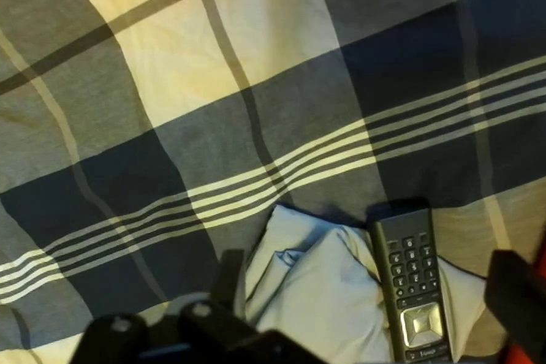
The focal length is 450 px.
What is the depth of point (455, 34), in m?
0.298
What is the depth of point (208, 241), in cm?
39.7
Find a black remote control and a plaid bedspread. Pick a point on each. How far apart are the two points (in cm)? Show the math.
Black remote control: at (399, 223), depth ≈ 35.6 cm
Plaid bedspread: at (108, 125), depth ≈ 36.1 cm
Difference across the image ≈ 24.6 cm
Depth difference = 36.1 − 35.6 = 0.5 cm
Total distance = √(difference across the image² + depth difference²) = √(24.6² + 0.5²) = 24.6 cm
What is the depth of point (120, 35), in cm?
33.0
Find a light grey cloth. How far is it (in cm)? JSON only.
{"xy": [312, 279], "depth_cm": 35.1}
